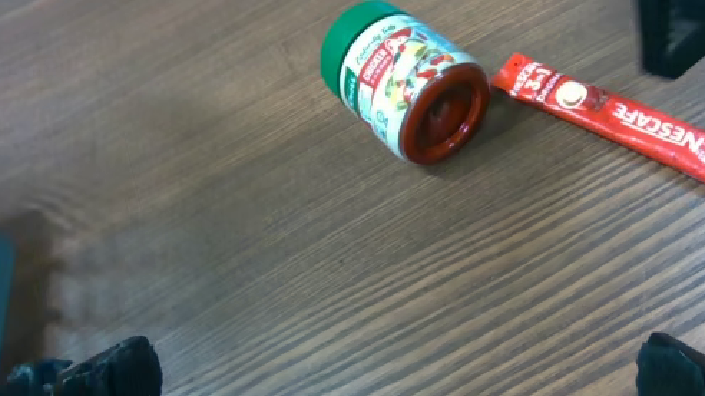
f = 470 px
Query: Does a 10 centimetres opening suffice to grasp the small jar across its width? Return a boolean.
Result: true
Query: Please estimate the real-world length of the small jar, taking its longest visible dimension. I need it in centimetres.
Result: 9.9 centimetres
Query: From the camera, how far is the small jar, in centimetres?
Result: 22.9 centimetres
